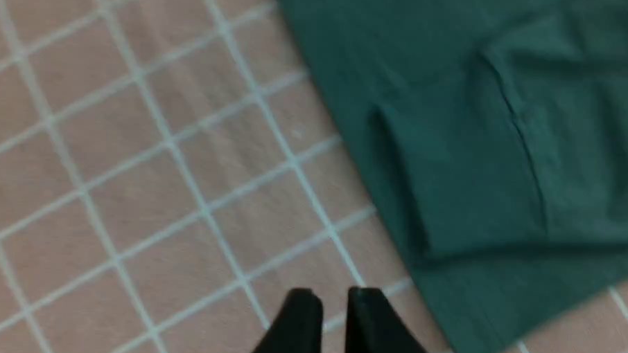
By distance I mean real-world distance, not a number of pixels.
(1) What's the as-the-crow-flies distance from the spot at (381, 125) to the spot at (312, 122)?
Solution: About 0.032m.
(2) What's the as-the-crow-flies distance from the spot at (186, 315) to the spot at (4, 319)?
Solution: About 0.086m.
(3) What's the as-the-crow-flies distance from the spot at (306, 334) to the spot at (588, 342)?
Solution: About 0.229m.
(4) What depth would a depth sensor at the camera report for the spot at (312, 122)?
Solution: About 0.294m.
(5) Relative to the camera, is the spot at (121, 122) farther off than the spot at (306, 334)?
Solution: Yes.
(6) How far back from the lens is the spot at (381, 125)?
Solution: About 0.290m.
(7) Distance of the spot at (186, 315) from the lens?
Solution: About 0.291m.
